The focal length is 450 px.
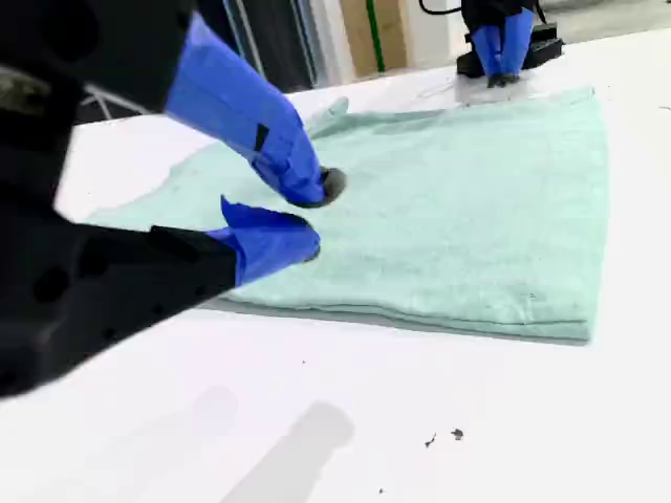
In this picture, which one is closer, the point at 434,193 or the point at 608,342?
the point at 608,342

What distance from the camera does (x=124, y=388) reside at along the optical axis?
16.1 cm

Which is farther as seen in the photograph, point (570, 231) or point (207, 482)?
point (570, 231)

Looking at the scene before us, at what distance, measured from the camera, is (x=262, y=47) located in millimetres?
2181

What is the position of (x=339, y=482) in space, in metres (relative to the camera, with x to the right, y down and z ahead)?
(-0.005, 0.064, 0.111)

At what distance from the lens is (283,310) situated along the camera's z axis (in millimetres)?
181

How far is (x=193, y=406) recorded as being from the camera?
0.477 ft

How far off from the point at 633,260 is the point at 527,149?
122mm

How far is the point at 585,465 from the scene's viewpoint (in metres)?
0.102

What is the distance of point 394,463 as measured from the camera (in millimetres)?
112

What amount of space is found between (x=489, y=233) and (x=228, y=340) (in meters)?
0.116

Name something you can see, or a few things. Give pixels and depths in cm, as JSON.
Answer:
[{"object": "white desk", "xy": [367, 419], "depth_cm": 12.5}]

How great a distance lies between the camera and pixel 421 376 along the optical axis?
0.440ft

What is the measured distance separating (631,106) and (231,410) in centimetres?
30.0

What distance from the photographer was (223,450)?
128mm

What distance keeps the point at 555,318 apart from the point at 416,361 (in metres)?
0.045

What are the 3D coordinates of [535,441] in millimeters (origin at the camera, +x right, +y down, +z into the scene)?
(42, 52, 110)

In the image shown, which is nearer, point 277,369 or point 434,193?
point 277,369
